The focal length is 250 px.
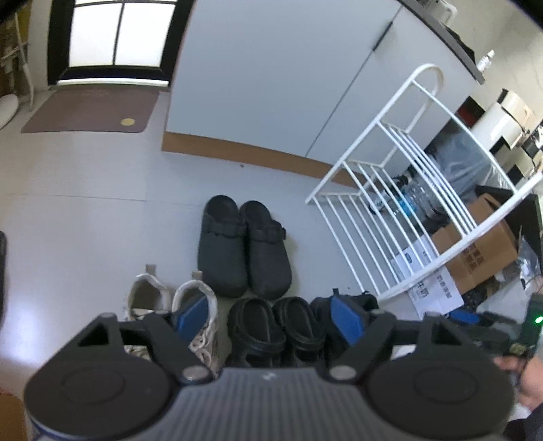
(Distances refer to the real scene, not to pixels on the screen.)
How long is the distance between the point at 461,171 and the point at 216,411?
3.589ft

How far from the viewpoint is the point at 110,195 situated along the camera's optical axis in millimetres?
536

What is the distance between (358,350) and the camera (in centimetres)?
6.7

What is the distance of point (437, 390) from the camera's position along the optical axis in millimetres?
42

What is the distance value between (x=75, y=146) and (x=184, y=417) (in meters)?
0.857

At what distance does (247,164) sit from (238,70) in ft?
1.073

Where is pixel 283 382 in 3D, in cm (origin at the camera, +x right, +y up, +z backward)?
(0.3, -3.5, -5.3)

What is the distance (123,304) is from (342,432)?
51.0cm

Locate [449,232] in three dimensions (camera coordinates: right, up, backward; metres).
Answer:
(0.634, 0.021, -0.734)

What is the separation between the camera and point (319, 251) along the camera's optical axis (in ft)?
2.278

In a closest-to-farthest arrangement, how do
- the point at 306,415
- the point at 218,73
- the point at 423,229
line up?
the point at 306,415 < the point at 218,73 < the point at 423,229

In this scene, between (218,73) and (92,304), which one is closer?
(92,304)

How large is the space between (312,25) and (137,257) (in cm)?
66.4

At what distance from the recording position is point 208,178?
2.266ft

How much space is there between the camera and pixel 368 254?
30.26 inches

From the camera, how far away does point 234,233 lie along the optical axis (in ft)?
1.674

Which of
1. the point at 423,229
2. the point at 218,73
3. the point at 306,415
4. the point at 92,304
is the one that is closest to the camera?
the point at 306,415

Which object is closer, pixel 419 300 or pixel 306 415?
pixel 306 415

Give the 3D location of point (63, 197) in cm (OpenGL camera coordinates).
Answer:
(-53.9, 10.6, -47.4)

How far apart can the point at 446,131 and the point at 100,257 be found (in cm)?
127.0

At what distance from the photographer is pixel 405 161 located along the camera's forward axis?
0.839 metres

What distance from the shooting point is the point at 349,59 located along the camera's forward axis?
0.501m

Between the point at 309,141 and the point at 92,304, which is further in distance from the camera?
the point at 309,141
